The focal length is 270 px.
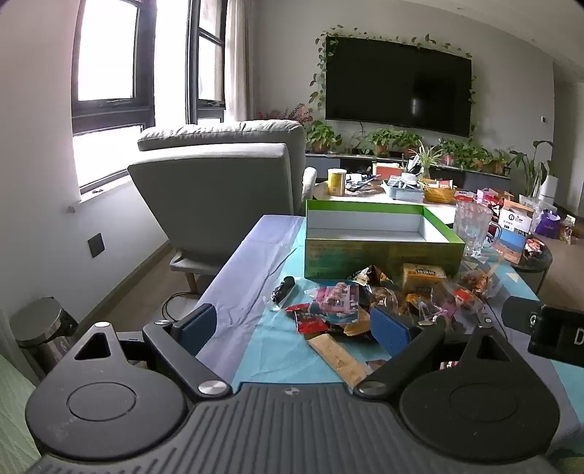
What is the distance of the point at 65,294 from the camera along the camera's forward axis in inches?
31.64

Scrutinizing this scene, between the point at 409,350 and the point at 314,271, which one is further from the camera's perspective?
the point at 314,271

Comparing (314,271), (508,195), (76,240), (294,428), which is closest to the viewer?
(294,428)

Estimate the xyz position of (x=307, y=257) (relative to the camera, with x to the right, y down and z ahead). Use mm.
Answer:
(25, 20, 427)

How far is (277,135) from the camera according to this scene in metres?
0.805

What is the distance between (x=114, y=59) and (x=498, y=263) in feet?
5.919

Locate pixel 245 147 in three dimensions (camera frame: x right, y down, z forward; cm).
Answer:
(-13.6, -28.3, 75.1)

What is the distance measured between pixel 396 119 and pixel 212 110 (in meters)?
1.821

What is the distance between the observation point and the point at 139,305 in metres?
1.154

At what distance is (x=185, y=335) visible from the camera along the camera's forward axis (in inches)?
4.07

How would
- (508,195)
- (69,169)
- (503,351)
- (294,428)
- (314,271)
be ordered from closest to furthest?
(294,428), (503,351), (314,271), (69,169), (508,195)

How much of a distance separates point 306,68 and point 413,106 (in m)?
1.170

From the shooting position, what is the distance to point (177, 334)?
99 mm

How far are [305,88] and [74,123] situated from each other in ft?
7.436

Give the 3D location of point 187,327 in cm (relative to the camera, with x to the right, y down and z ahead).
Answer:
(-4.4, 3.5, 10.6)

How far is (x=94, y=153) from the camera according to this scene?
1035 millimetres

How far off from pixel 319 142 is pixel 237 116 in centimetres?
83.5

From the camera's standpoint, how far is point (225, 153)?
74.0cm

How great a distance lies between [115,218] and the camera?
1.115 metres

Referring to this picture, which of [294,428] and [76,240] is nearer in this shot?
[294,428]

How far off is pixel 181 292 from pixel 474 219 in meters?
1.248

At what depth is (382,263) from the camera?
0.423 meters

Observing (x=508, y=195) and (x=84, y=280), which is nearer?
(x=84, y=280)
